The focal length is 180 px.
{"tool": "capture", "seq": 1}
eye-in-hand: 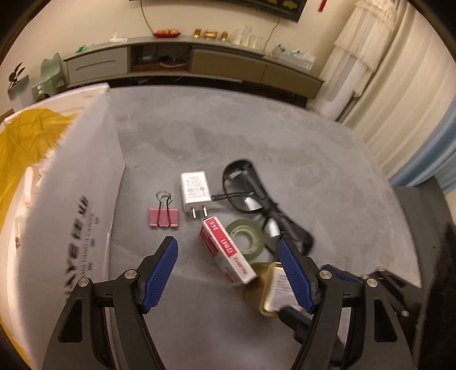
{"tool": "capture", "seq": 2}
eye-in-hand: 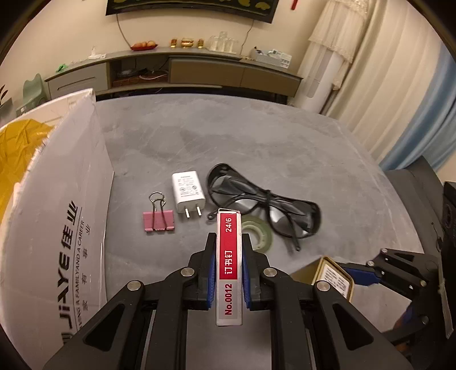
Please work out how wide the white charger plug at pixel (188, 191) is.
about 0.031 metres
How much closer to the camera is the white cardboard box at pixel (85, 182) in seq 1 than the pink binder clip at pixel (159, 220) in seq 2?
0.064 metres
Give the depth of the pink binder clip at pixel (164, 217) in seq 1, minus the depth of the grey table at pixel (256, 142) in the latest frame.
-0.124 metres
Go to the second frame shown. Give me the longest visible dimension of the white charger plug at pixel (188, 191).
about 0.047 metres
